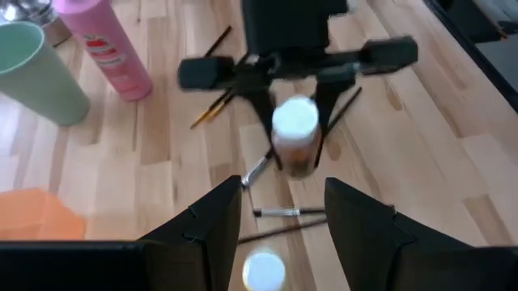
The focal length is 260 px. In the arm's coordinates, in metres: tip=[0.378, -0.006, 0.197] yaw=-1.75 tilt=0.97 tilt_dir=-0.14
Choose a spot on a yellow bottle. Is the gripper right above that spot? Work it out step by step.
Yellow bottle: at (263, 271)
Where the gripper would land: (283, 275)
Error right in the image ≈ -0.015 m
Error up in the image ≈ -0.015 m
Image right, in the arm's axes = (cos(yaw), sin(yaw)) = (cos(-1.75), sin(-1.75)) = (-0.178, -0.984)
Image up, in the arm's axes = (-sin(yaw), cos(yaw)) = (0.984, -0.178)
Move = error right × image right + error up × image up = -0.015 × (-0.178, -0.984) + (-0.015) × (0.984, -0.178) = (-0.012, 0.017) m
Target = tip + move = (0.378, -0.006) + (-0.012, 0.017) = (0.366, 0.011) m
Length of the move = √((-0.012)² + 0.017²) = 0.021 m
Lined up (within 0.02 m)? 0.021 ≥ 0.02, so no
